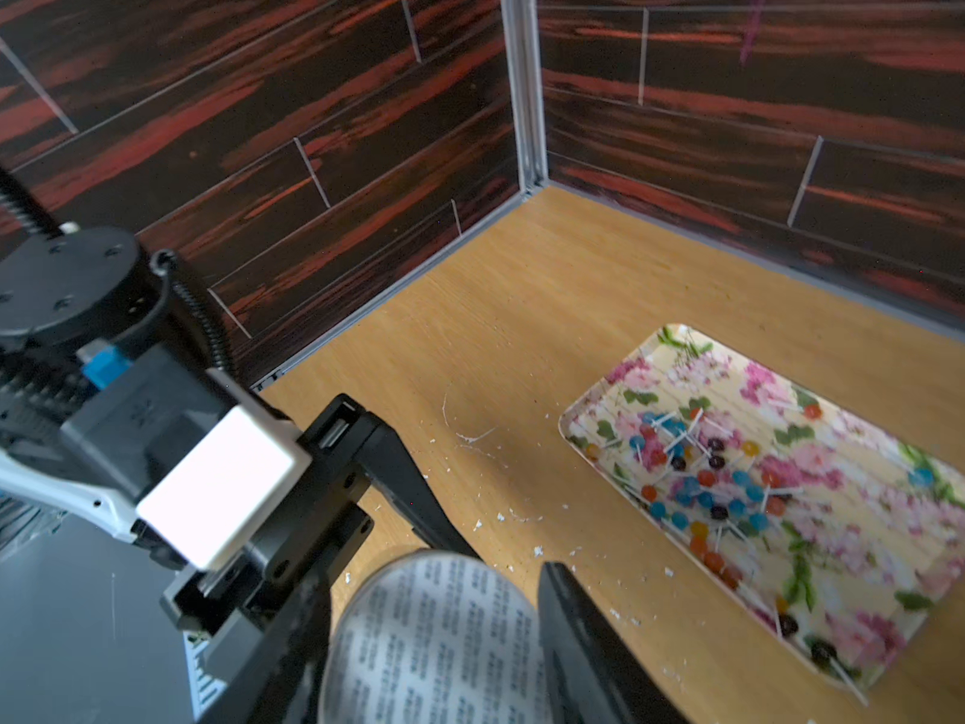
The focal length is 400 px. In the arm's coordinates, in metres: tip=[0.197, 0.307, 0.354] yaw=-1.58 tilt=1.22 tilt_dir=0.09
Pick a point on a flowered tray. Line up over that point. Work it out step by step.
Flowered tray: pixel (835, 526)
Where the gripper would land: (429, 589)
Gap right in the picture ≈ 0.275 m
Gap up in the picture ≈ 0.115 m
Picture right, in the arm's axes = (cos(yaw), sin(yaw)) = (cos(-1.58), sin(-1.58)) = (-0.009, -1.000)
Picture up, in the arm's axes = (-sin(yaw), cos(yaw)) = (1.000, -0.009)
Move = gap right × picture right + gap up × picture up = 0.275 × (-0.009, -1.000) + 0.115 × (1.000, -0.009) = (0.113, -0.276) m
New position = tip + move = (0.197, 0.307) + (0.113, -0.276) = (0.310, 0.031) m
Distance to move = √(0.113² + (-0.276)²) = 0.298 m
Lined up already (within 0.02 m)? 0.298 ≥ 0.02, so no
